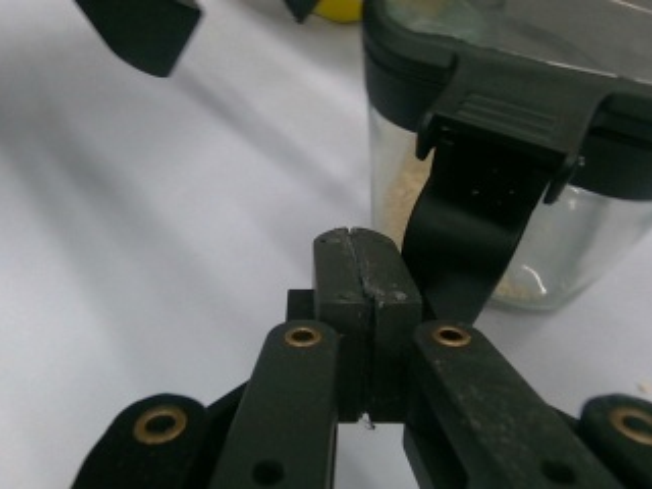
Give me the depth of the spot at <371, 21>. Report lengths in cm. Tell me briefly.
9.1 cm or so.
Give me the depth of the spot at <5, 186>. Report lengths in cm. Tell me briefly.
19.6 cm or so.
Give me the depth of the spot at <314, 151>. Report lengths in cm. Tell me briefly.
18.3 cm or so.
Give me the depth of the spot at <253, 137>. Report lengths in cm. Tell me briefly.
19.1 cm or so.
Give me the depth of the spot at <96, 192>. Report lengths in cm. Tell me briefly.
18.7 cm or so.
Give me the depth of the spot at <166, 206>. Report lengths in cm. Tell me briefly.
17.9 cm or so.
For the log: distance between the spot at <371, 21> and the spot at <359, 278>, in cm? Tell me briefly.
About 5.3 cm apart.
How far does the spot at <96, 192> sit from the spot at <166, 206>, in cm? Tell me briefly.
It's about 3.5 cm.
